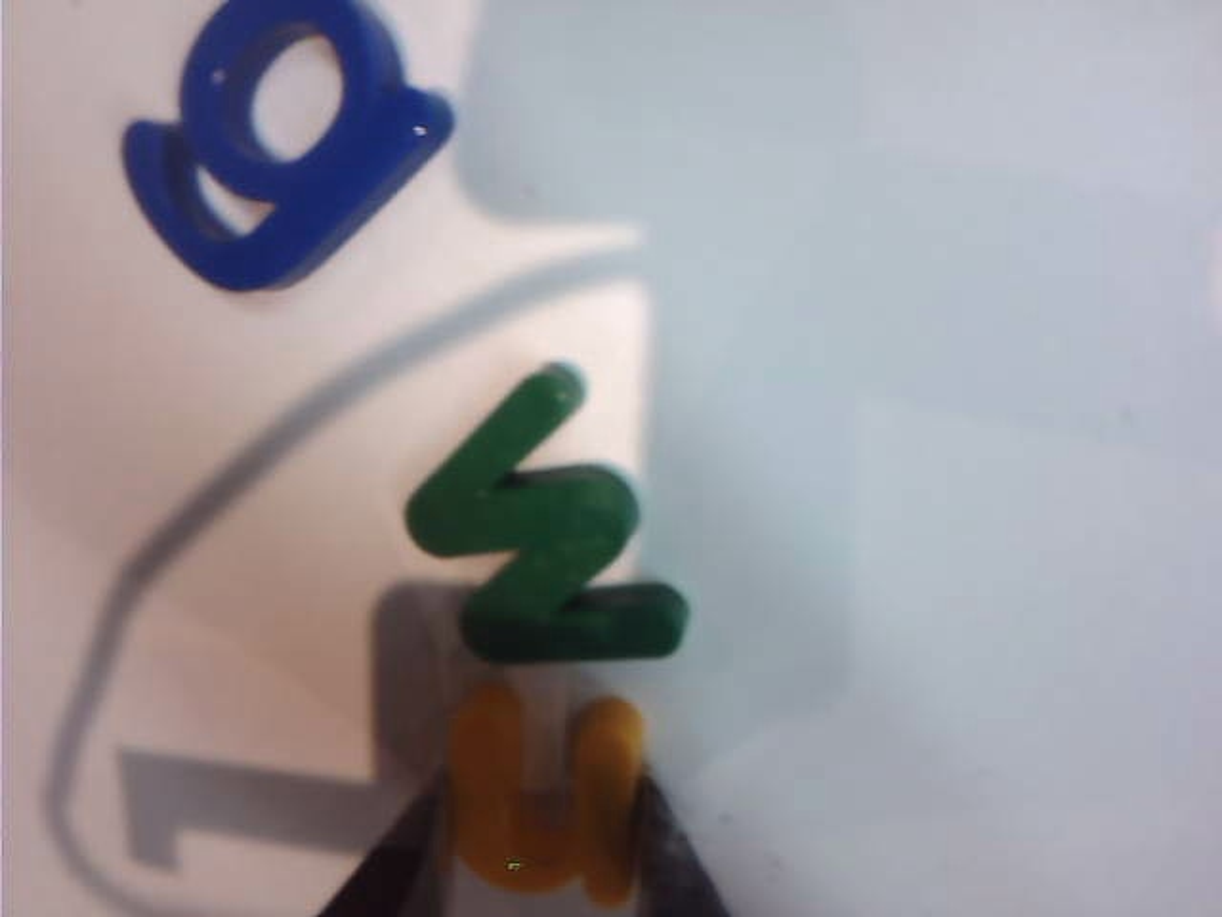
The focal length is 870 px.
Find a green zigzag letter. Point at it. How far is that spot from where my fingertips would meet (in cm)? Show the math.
Where the fingertips would meet: pixel (540, 794), depth ≈ 9.6 cm
Green zigzag letter: pixel (566, 520), depth ≈ 9.0 cm
Forward = object depth − fingertip depth = 9.0 − 9.6 = -0.6 cm
Right of the fingertips ≈ 0.3 cm
Down from the fingertips ≈ -3.0 cm
Straight-line distance = √(forward² + right² + down²) = √((-0.6)² + 0.3² + (-3.0)²) = 3.1 cm
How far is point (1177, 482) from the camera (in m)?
0.082
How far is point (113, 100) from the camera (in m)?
0.092
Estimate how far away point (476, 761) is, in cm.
9.7
